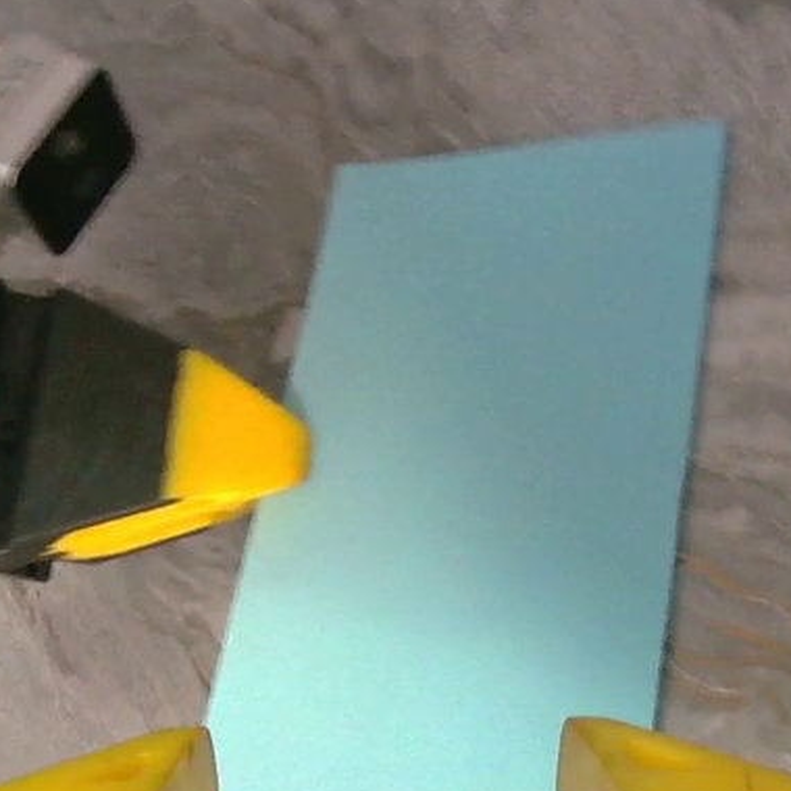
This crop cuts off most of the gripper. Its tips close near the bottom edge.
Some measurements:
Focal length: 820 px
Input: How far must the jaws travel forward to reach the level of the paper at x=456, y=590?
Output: 96 mm
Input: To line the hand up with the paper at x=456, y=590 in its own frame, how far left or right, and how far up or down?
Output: Right: 18 mm / down: 43 mm
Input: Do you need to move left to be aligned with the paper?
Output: Nope
